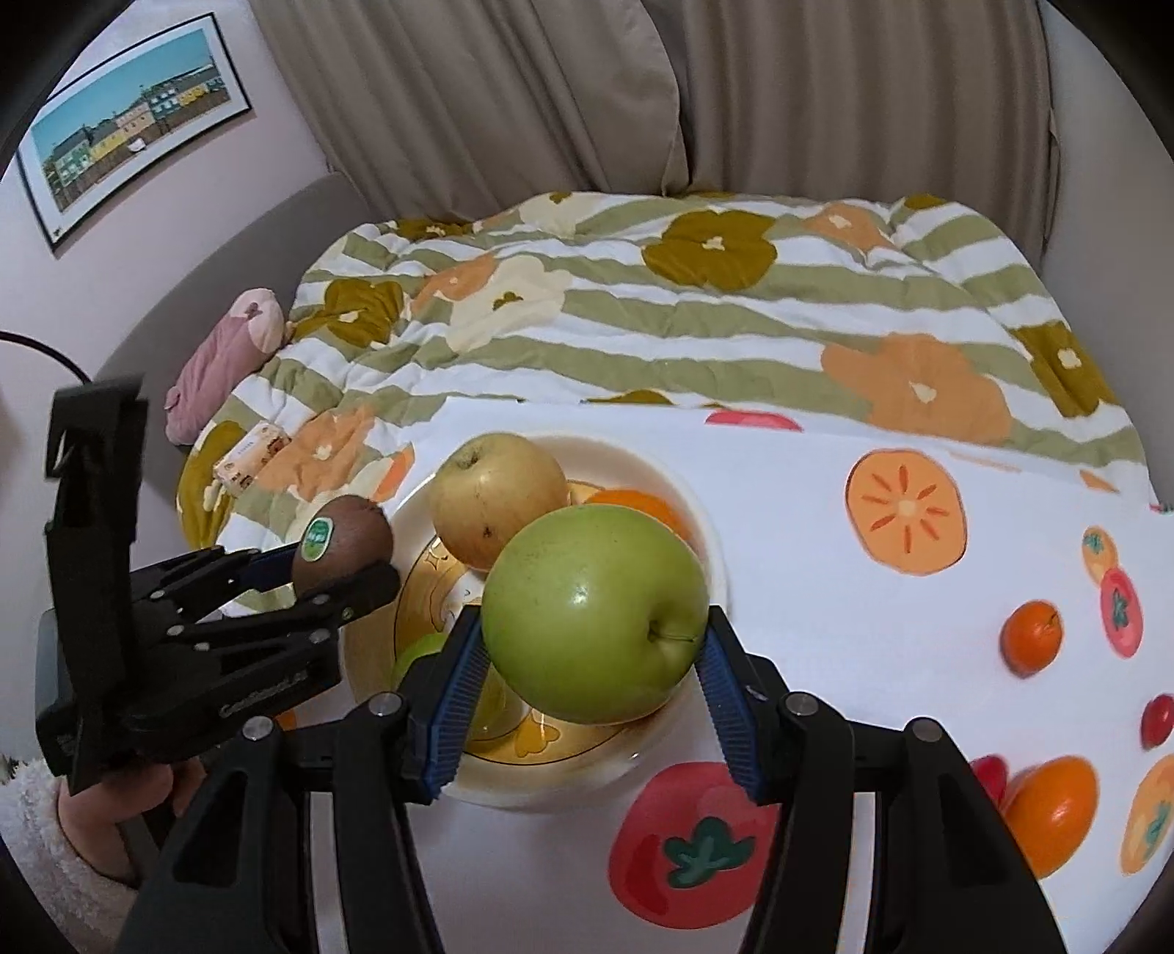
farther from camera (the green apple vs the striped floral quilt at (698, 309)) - the striped floral quilt
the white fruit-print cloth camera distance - 185 mm
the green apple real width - 52 mm
